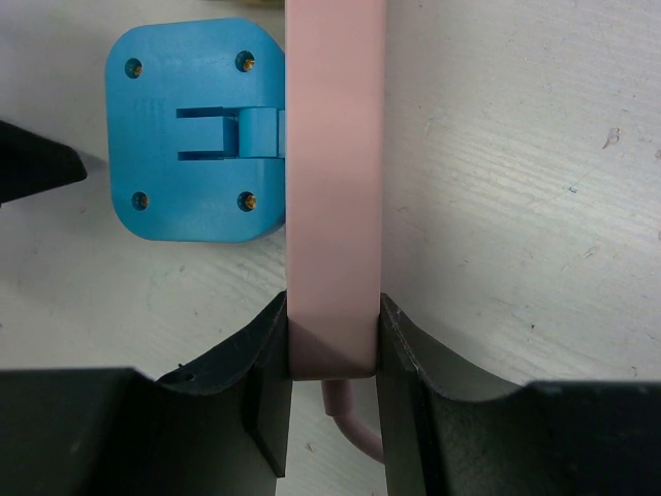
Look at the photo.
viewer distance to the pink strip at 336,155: 113 mm
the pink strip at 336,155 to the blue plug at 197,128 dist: 43 mm
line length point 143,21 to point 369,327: 164 mm
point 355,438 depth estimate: 144 mm
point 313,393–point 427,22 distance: 148 mm
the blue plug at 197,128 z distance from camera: 121 mm
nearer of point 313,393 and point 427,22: point 427,22
